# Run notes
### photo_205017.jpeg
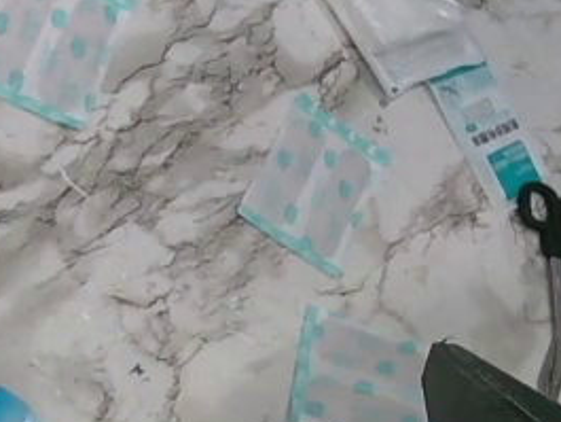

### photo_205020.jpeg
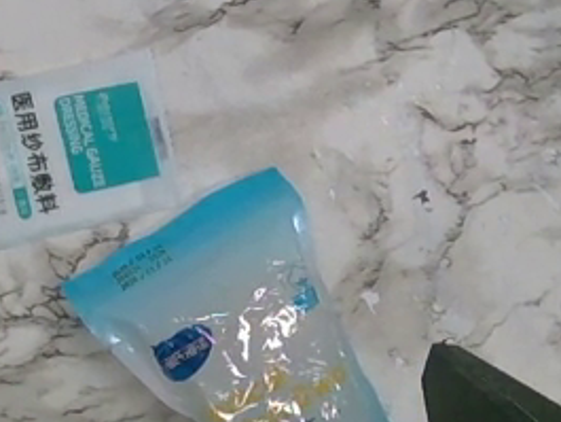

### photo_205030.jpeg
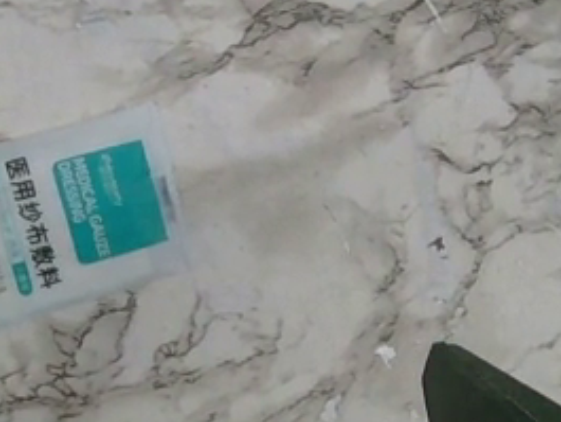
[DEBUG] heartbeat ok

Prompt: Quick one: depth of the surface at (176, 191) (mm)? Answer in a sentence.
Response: From where the picture was taken, the surface at (176, 191) is about 289 millimetres away.

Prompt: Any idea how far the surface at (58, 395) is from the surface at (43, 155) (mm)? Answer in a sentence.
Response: A string stretched from the surface at (58, 395) to the surface at (43, 155) would measure 81 millimetres.

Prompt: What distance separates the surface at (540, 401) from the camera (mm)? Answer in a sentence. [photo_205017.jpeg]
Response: The surface at (540, 401) sits 114 millimetres from the camera.

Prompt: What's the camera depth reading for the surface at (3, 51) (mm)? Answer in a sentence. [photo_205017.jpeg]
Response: Looking through the camera, the surface at (3, 51) is about 404 millimetres away.

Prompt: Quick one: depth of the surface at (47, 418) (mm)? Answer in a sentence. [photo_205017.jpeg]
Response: By my estimate, the surface at (47, 418) is 352 millimetres from the camera.

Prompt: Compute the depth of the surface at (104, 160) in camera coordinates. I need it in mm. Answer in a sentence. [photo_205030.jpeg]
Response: The surface at (104, 160) is at a depth of 279 millimetres.

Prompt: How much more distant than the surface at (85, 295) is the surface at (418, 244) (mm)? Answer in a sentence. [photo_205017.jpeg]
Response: The surface at (418, 244) sits deeper in the scene than the surface at (85, 295), by 100 millimetres.

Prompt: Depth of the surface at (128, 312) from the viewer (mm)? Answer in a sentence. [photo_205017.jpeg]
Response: Looking through the camera, the surface at (128, 312) is about 387 millimetres away.

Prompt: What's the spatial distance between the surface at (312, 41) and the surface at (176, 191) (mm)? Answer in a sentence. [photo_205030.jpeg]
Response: The real-world distance between the surface at (312, 41) and the surface at (176, 191) is approximately 76 millimetres.

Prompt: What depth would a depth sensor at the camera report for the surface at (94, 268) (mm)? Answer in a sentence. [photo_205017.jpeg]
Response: The camera is separated from the surface at (94, 268) by 387 millimetres.

